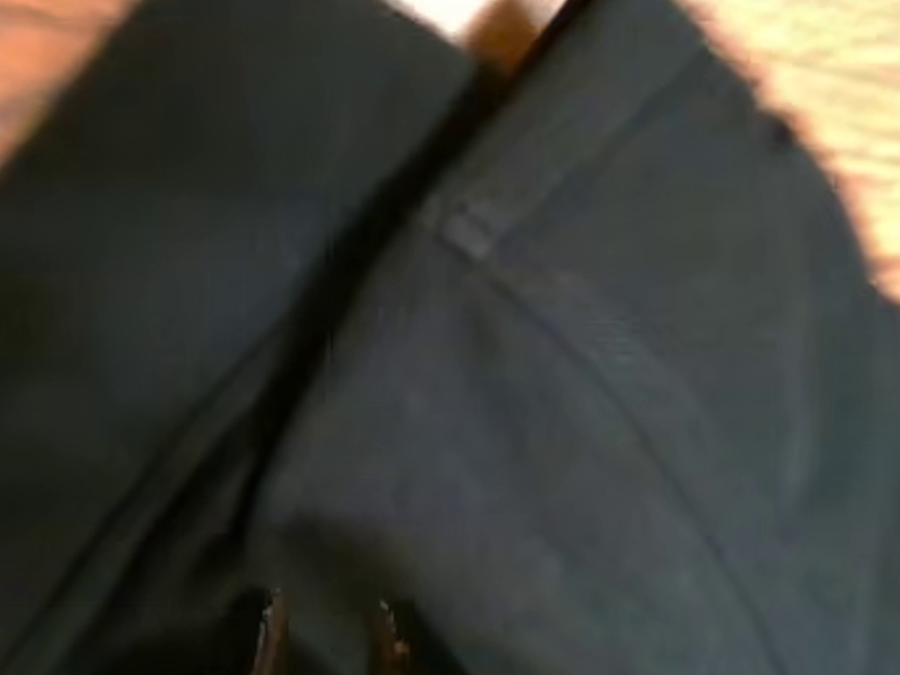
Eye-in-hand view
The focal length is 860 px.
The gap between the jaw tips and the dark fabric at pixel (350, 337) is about 3 inches.
